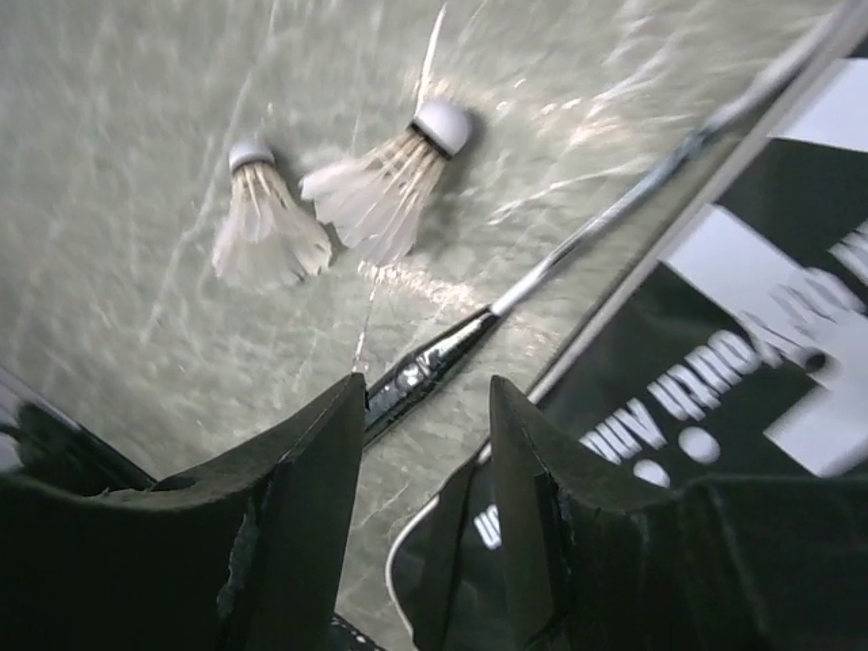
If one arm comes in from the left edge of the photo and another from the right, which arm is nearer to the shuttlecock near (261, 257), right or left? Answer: left
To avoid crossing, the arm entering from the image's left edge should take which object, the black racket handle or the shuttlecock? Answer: the shuttlecock
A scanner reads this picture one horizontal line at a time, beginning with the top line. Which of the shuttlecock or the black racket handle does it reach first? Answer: the shuttlecock
